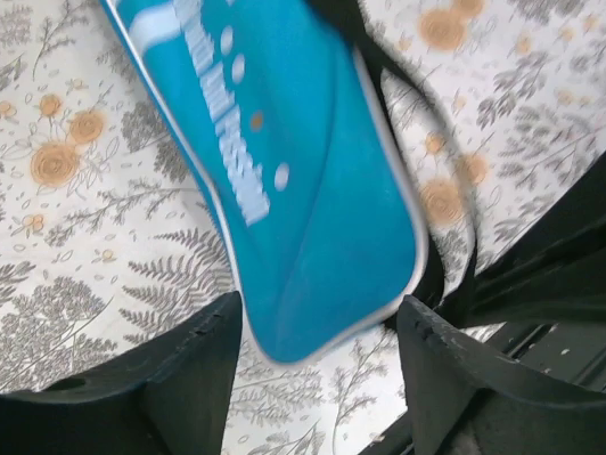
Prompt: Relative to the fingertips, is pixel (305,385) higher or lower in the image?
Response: lower

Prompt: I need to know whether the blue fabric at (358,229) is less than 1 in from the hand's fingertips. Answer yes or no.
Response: no

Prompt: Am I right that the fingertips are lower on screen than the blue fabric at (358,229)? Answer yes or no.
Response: yes

